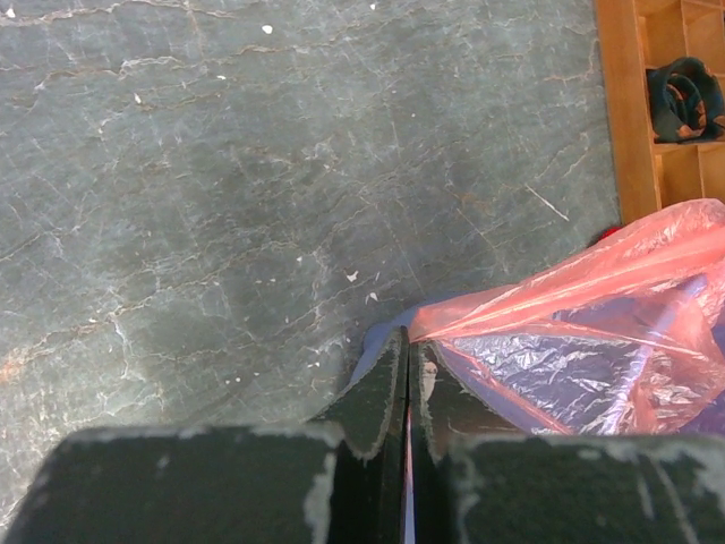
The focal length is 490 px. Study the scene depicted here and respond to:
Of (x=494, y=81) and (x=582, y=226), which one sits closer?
(x=494, y=81)

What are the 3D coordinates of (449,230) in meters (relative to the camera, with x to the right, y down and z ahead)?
(0.080, -0.038, 0.444)

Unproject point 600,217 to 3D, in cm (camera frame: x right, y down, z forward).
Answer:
(26.7, -6.2, 52.2)

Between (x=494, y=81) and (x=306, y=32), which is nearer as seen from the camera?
(x=306, y=32)

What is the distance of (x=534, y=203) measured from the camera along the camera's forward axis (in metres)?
0.48

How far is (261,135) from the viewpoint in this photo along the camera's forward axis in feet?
1.25

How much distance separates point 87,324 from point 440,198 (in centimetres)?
28.7

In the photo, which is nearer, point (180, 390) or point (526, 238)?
point (180, 390)

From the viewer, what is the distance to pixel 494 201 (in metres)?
0.46

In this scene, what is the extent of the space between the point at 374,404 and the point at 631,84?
554mm

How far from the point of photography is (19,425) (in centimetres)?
32.0

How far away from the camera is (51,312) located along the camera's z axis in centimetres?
32.8

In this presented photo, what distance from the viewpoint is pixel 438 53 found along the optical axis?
444 millimetres

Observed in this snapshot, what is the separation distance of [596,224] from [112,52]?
0.47 m

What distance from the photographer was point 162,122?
0.35m

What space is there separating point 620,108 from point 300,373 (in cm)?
44.3

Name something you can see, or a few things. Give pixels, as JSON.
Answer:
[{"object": "film", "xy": [653, 340]}]

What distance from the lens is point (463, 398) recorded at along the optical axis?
3.46 inches
